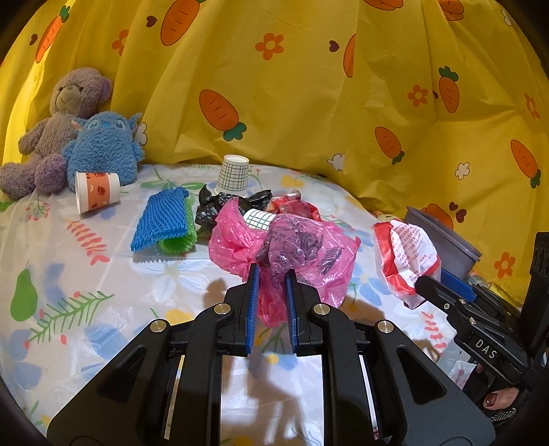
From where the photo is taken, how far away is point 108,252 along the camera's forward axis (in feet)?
0.682

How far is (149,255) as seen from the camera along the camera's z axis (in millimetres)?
230

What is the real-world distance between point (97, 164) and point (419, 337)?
0.616 metres

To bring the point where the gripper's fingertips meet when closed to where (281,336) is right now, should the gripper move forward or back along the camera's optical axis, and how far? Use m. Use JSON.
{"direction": "forward", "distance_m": 0.050}

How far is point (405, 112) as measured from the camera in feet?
1.795

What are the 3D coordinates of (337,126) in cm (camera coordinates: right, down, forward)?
(16.8, -23.8, 48.3)

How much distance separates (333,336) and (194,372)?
0.046 metres

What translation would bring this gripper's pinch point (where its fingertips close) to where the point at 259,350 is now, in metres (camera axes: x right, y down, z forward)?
(-0.011, 0.085, 0.032)

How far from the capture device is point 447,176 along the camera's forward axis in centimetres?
53.0

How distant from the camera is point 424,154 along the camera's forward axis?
609 mm

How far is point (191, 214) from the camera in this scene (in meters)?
0.279

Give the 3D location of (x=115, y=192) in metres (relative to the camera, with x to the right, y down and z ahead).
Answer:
(-0.263, -0.044, 0.278)

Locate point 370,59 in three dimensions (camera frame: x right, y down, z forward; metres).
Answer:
(0.317, -0.509, 0.467)

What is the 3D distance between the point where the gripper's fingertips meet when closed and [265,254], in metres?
0.014

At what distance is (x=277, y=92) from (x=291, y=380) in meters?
0.556

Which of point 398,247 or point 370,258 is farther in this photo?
point 370,258

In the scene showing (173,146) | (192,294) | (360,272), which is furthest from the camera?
(173,146)

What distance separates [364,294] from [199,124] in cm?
51.8

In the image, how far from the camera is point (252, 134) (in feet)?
1.759

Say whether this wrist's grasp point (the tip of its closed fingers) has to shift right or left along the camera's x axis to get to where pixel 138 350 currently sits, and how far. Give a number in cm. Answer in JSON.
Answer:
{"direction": "left", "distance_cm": 4.5}

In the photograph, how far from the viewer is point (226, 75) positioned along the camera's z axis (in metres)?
0.434

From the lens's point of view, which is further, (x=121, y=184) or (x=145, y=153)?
(x=145, y=153)

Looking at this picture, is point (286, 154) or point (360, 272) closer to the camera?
point (360, 272)

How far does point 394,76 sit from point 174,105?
0.655 m

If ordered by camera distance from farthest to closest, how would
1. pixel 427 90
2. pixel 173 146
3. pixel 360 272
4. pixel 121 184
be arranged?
pixel 427 90 > pixel 173 146 > pixel 121 184 > pixel 360 272

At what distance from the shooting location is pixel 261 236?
0.478ft

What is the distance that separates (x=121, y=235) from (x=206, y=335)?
26.4 centimetres
